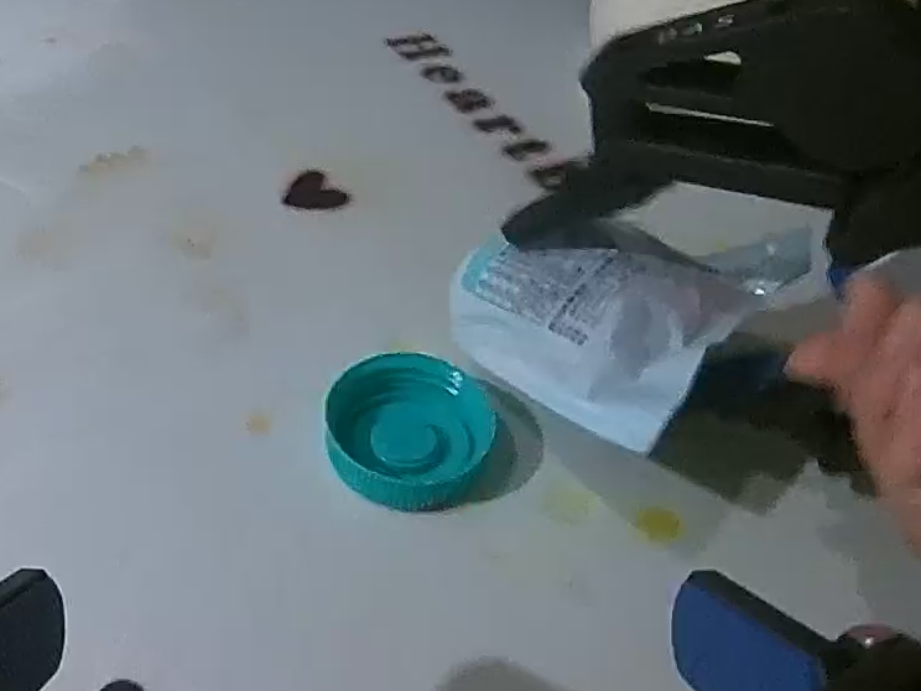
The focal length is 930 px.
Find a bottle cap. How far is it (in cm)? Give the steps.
Location: (411, 430)
Edge pixels: (326, 432), (497, 432)
Apparent size = 497 - 326 = 171 px
Actual size ≈ 4.9 cm
Depth = focal length × actual size / apparent size = 930 × 4.9 / 171 = 26.6 cm
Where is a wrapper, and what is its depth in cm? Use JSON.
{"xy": [601, 316], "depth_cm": 24.4}
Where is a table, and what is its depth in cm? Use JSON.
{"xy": [124, 155], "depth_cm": 37.0}
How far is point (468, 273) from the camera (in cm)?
28.0
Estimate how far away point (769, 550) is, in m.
0.262
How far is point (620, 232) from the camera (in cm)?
27.2
